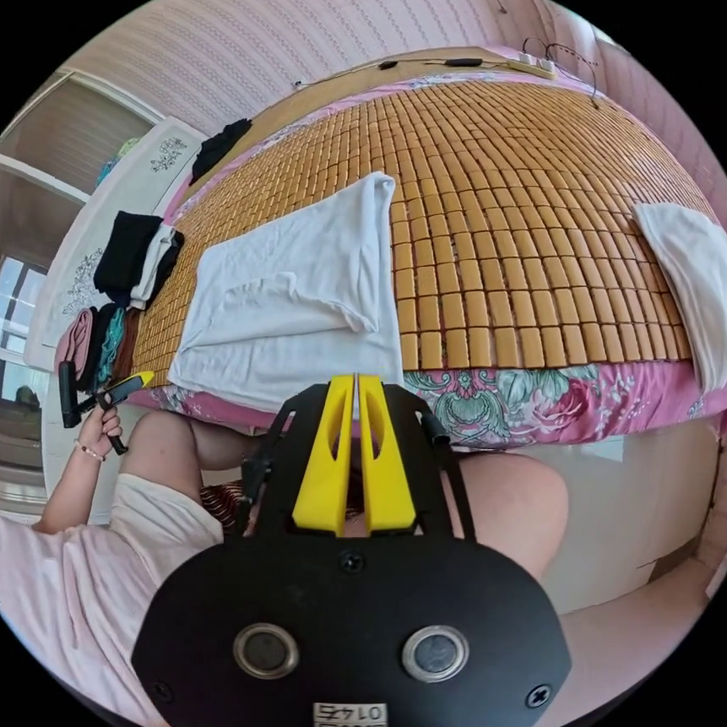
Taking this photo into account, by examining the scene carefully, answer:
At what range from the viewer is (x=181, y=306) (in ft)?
1.637

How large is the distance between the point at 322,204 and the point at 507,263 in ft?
1.007

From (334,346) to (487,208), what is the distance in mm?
268

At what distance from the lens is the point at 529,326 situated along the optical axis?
20.5 cm

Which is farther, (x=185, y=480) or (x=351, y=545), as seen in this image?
(x=185, y=480)

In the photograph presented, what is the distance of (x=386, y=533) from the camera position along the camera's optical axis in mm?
53

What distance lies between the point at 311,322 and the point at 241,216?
46.6cm

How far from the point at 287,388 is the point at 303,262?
19.1 centimetres

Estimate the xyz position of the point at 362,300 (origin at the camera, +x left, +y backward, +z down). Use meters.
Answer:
(0.001, -0.265, -0.072)

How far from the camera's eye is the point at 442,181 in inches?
11.11

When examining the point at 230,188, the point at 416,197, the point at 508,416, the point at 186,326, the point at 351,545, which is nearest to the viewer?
the point at 351,545

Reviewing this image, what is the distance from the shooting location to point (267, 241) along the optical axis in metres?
0.397

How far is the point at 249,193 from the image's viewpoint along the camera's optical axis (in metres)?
0.528

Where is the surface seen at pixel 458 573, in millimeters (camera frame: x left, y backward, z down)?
(-23, -38, 47)

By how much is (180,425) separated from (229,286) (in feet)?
1.196

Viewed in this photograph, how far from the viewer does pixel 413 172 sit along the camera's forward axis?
30.7 centimetres

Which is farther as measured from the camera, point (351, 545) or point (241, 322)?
point (241, 322)

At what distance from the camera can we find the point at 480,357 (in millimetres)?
217

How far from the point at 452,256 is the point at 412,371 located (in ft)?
0.474

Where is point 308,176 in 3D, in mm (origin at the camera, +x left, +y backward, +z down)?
(117, -431, -427)

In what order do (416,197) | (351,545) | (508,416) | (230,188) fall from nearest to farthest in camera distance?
(351,545)
(508,416)
(416,197)
(230,188)

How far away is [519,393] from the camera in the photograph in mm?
201

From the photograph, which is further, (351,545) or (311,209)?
(311,209)
